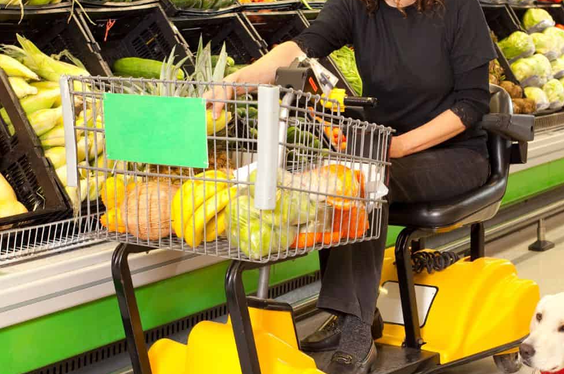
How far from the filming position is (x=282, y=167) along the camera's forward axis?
2.23m

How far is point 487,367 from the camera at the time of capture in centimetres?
328

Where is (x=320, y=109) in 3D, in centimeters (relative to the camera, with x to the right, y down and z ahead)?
(11, -21, 265)

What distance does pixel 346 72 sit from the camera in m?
4.45

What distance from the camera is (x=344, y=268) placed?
8.85 feet

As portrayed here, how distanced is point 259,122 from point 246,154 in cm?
45

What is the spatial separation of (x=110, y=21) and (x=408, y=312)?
1.61 metres

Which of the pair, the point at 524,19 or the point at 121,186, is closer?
the point at 121,186

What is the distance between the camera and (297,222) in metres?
2.28

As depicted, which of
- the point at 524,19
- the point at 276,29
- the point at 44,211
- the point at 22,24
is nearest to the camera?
the point at 44,211

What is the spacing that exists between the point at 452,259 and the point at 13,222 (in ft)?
4.52

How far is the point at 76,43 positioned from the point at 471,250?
5.13 ft

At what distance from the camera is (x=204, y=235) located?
2269mm

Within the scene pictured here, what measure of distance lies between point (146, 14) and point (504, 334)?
177 cm

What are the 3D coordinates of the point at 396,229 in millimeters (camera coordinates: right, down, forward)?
(507, 190, 4213)

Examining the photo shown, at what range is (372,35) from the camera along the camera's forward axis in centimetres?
317

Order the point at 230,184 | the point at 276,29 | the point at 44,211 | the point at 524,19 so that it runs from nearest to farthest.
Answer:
the point at 230,184, the point at 44,211, the point at 276,29, the point at 524,19

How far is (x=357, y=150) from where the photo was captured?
2.95 metres

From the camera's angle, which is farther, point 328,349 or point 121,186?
point 328,349

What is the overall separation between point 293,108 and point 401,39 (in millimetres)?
1116

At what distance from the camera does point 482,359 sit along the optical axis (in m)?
3.36

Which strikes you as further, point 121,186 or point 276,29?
point 276,29

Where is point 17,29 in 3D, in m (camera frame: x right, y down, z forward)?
(-0.93, -0.55, 3.38)
